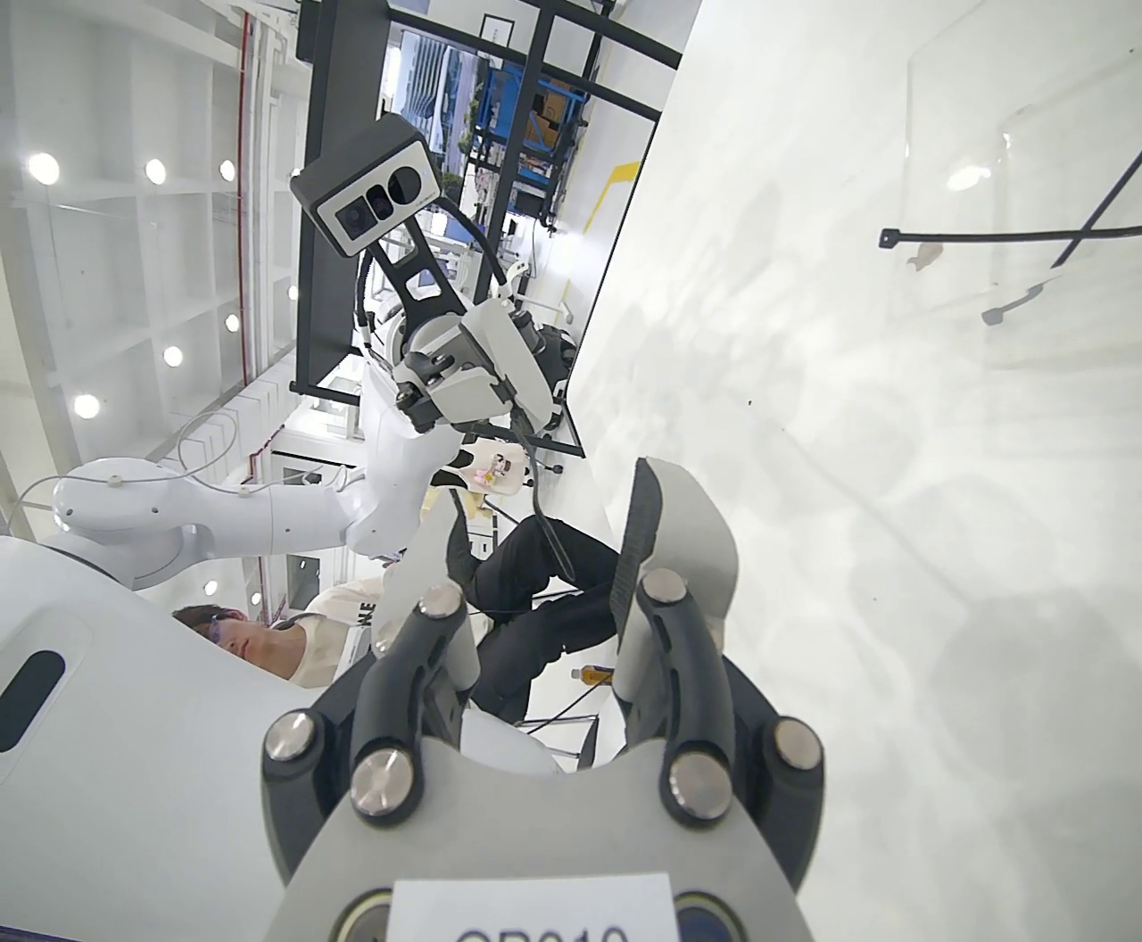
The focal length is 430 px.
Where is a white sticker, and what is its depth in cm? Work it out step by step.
Position in the image: (584, 907)
Edge pixels: (392, 907), (673, 907)
Apparent size = 673 - 392 = 281 px
True size ≈ 3.3 cm
Distance = focal length * true size / apparent size = 430 * 3.3 / 281 = 5.0 cm
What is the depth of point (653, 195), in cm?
43.2
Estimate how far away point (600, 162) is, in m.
2.73
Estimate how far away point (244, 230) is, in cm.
354.7
